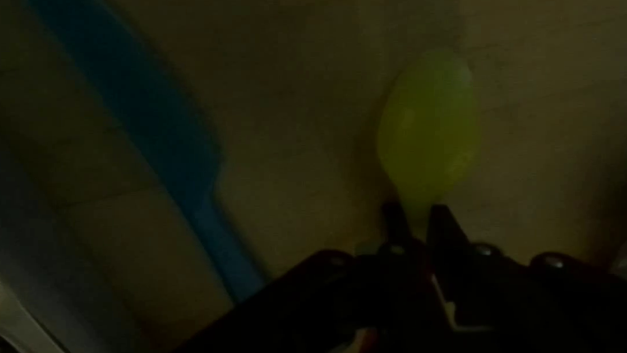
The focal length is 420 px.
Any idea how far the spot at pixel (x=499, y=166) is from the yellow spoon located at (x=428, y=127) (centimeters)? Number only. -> 4.5
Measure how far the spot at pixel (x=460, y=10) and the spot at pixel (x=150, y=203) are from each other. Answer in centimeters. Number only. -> 12.1
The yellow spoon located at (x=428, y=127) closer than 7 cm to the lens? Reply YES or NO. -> NO.
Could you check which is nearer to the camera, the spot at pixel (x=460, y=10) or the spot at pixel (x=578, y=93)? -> spot at pixel (x=460, y=10)
